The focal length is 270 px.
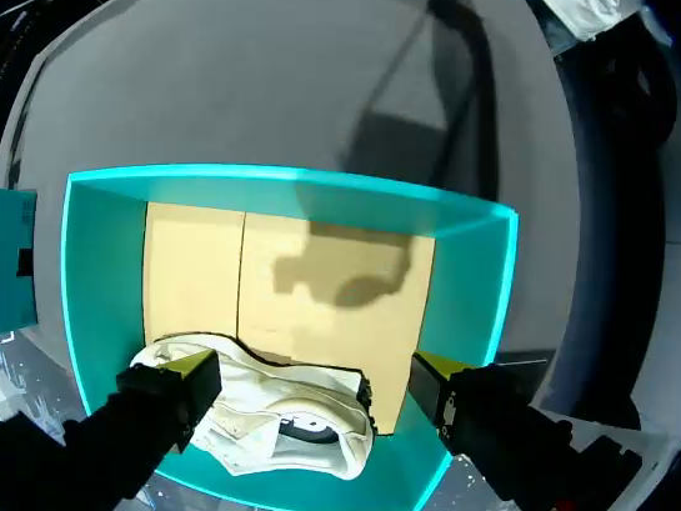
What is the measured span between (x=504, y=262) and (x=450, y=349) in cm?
10.0

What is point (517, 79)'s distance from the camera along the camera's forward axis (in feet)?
0.934

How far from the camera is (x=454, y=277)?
235 mm

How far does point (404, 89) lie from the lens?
282 mm

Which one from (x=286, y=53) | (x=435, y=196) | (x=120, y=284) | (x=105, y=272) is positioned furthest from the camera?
(x=286, y=53)

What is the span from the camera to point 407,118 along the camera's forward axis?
0.933 feet

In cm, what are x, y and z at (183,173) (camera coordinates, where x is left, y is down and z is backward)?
(10.0, -5.4, -14.2)

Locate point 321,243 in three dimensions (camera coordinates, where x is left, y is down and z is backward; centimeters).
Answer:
(2.0, -1.4, -28.5)

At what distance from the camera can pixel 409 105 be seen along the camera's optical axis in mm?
283

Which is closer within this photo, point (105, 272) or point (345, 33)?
point (105, 272)

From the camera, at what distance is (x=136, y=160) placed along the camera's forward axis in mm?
273

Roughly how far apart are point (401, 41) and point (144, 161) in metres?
0.398

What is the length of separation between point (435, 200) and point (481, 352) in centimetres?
11.6

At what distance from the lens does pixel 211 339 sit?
0.270 m

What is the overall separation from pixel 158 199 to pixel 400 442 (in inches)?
16.14

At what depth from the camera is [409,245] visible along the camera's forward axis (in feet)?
0.947

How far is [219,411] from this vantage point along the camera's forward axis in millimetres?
189

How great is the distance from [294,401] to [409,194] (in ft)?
0.636

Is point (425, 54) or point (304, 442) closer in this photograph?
point (304, 442)

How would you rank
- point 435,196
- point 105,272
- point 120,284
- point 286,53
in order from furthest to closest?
point 286,53 > point 120,284 > point 105,272 > point 435,196

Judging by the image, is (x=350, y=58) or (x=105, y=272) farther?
(x=350, y=58)

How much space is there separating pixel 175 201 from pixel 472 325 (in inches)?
12.58

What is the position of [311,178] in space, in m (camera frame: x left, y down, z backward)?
(0.016, -0.044, -0.145)
